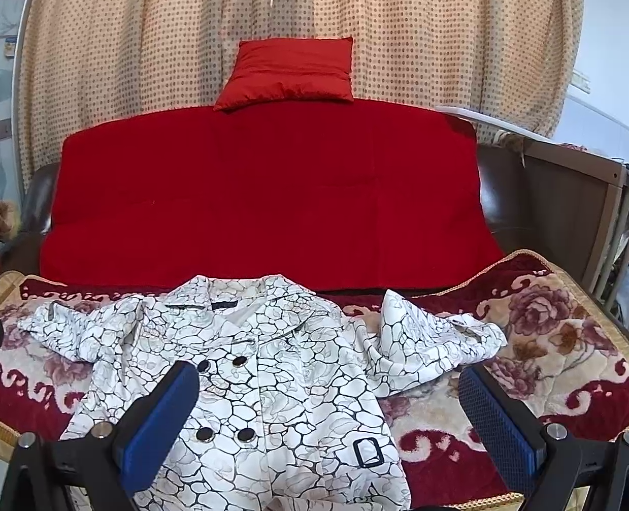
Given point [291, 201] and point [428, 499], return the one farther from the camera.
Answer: point [291, 201]
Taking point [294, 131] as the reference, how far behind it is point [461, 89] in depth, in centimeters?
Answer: 13.2
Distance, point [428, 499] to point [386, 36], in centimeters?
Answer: 126.2
